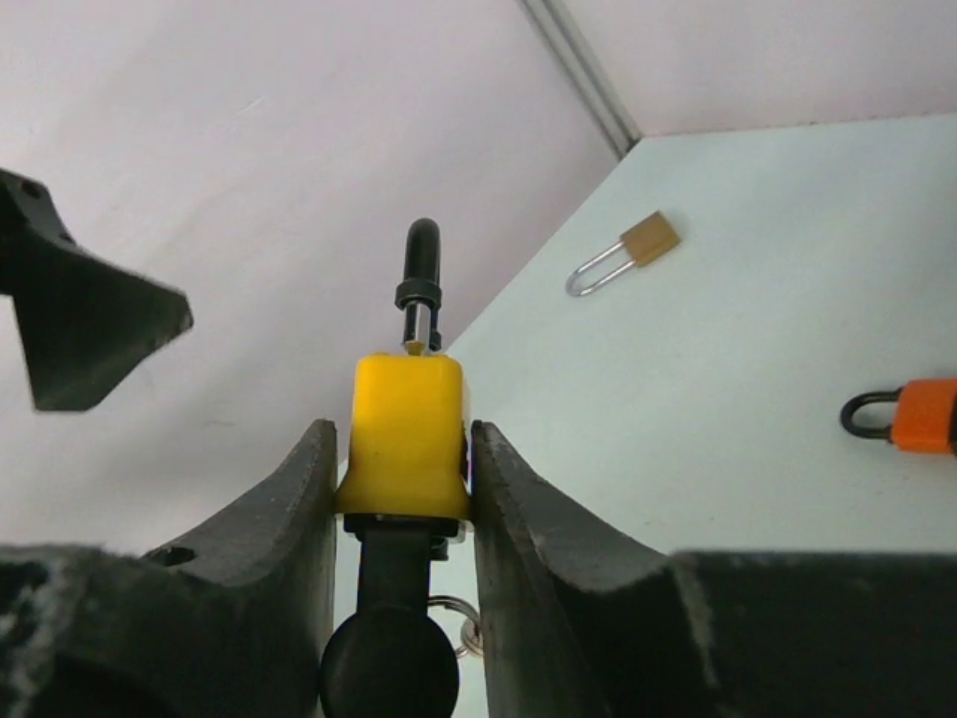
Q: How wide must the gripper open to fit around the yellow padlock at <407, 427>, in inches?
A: Approx. 0.9 inches.
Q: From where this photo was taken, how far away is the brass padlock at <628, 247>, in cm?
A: Approx. 62.3 centimeters.
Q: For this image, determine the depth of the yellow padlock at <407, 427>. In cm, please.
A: Approx. 12.6 centimeters.
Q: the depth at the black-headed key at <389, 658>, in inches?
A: Approx. 3.9 inches.
